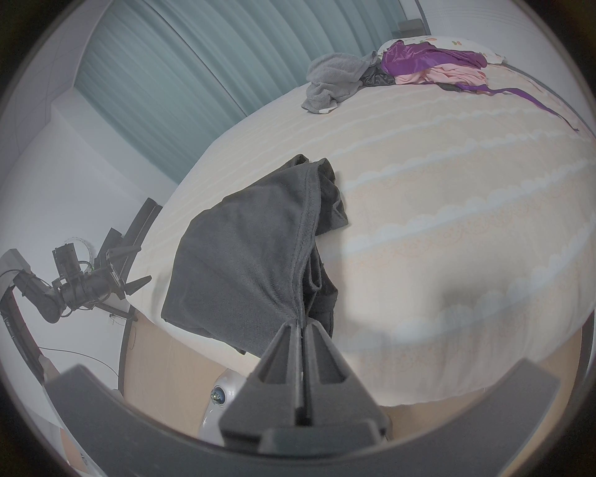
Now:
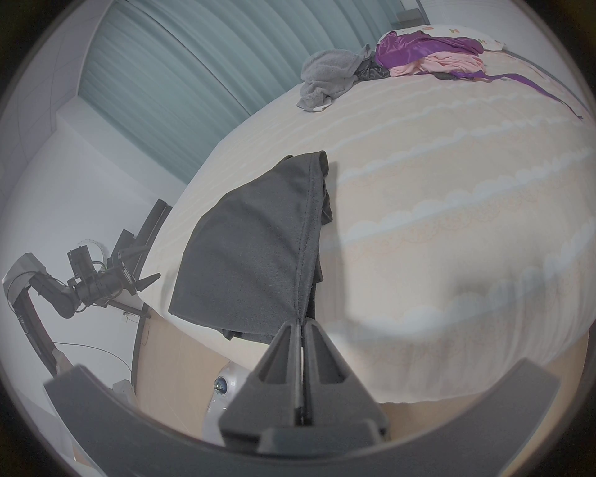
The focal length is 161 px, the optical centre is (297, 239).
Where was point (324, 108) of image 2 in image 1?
[331, 111]
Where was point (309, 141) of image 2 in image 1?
[317, 142]
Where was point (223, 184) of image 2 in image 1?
[222, 183]
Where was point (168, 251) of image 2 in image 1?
[159, 252]
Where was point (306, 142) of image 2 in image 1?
[315, 143]
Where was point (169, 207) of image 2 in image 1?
[159, 206]
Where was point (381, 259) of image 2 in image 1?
[411, 262]
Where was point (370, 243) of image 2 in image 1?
[398, 247]
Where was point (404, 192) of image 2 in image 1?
[426, 197]
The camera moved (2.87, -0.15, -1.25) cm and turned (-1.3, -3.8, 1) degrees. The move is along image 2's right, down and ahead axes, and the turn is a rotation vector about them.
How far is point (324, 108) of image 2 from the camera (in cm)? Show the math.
Same point in image 1: (331, 111)
Lens distortion: too large to triangulate
Estimated depth ≈ 31.7 cm
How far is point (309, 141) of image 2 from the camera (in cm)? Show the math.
Same point in image 1: (317, 142)
Lens distortion: too large to triangulate
Estimated depth ≈ 26.3 cm
